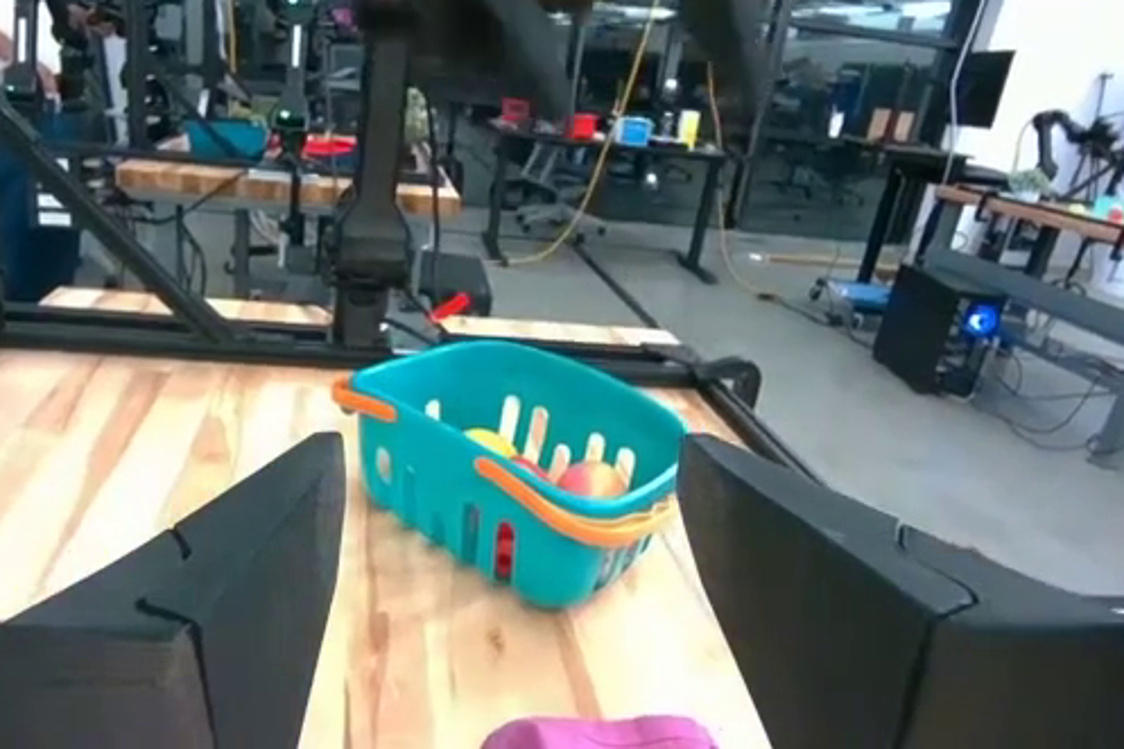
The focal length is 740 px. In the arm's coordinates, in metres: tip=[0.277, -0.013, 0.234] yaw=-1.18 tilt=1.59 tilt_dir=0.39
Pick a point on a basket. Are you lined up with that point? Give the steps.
Basket: pixel (552, 541)
Where the gripper would land, going straight down: below the image
Offset right in the image: about 0.059 m
Offset up in the image: about 0.262 m
Image right, in the arm's axes = (cos(yaw), sin(yaw)) = (cos(-1.18), sin(-1.18)) = (0.381, -0.925)
Image up, in the arm's axes = (-sin(yaw), cos(yaw)) = (0.925, 0.381)
Move = offset right * image right + offset up * image up = 0.059 * (0.381, -0.925) + 0.262 * (0.925, 0.381) = (0.265, 0.045) m
New position = tip + move = (0.277, -0.013) + (0.265, 0.045) = (0.542, 0.032) m
Length of the move = sqrt(0.265^2 + 0.045^2) = 0.269 m
Lined up (within 0.02 m)? 0.269 >= 0.02, so no
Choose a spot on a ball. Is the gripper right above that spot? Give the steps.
Ball: pixel (593, 478)
Where the gripper would land, going straight down: below the image
Offset right in the image: about 0.099 m
Offset up in the image: about 0.354 m
Image right, in the arm's axes = (cos(yaw), sin(yaw)) = (cos(-1.18), sin(-1.18)) = (0.381, -0.925)
Image up, in the arm's axes = (-sin(yaw), cos(yaw)) = (0.925, 0.381)
Move = offset right * image right + offset up * image up = 0.099 * (0.381, -0.925) + 0.354 * (0.925, 0.381) = (0.365, 0.043) m
New position = tip + move = (0.277, -0.013) + (0.365, 0.043) = (0.642, 0.030) m
Length of the move = sqrt(0.365^2 + 0.043^2) = 0.368 m
Lined up (within 0.02 m)? 0.368 >= 0.02, so no
